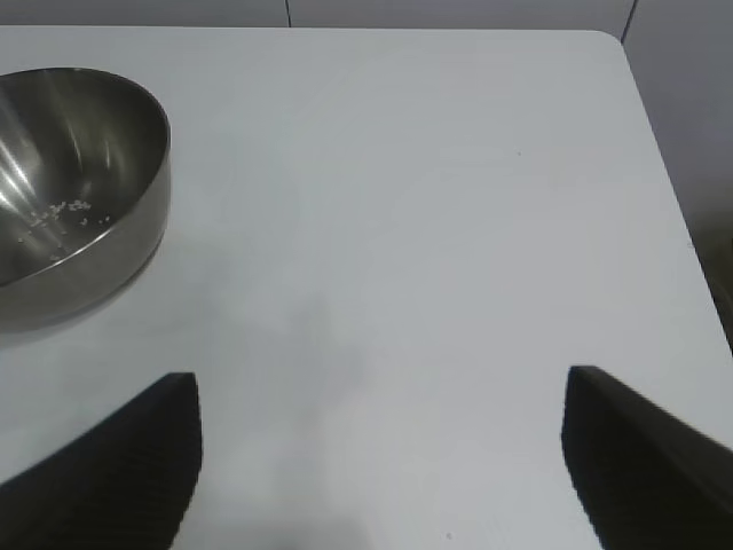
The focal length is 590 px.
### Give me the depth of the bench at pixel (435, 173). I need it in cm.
approximately 50.1 centimeters

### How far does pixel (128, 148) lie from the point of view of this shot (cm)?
approximately 46.0 centimeters

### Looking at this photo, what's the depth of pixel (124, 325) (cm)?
approximately 40.5 centimeters

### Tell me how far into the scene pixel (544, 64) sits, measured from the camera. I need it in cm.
approximately 59.8 centimeters

